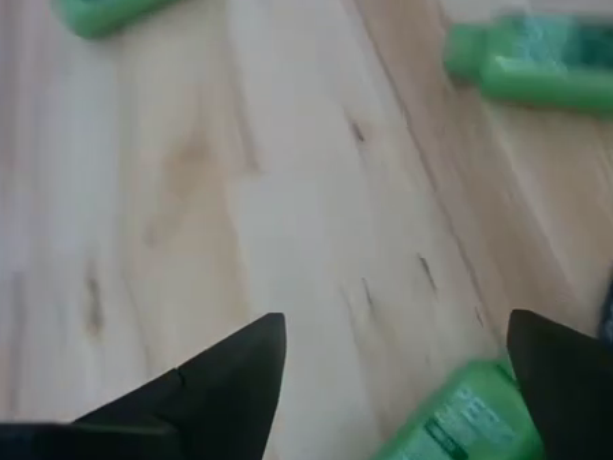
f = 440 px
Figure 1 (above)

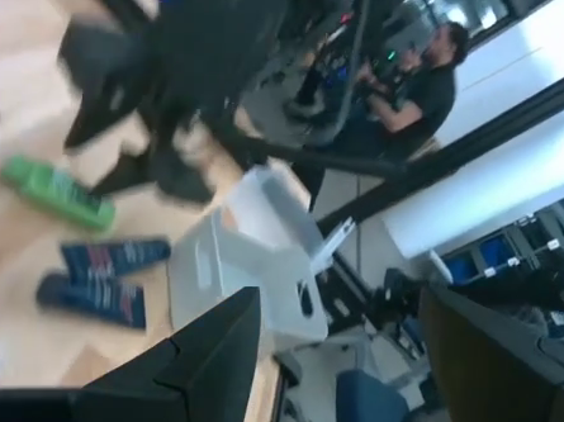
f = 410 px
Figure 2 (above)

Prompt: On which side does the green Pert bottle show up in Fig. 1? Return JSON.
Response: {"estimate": "right"}

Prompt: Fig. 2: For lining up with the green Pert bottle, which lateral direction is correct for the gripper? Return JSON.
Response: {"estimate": "left"}

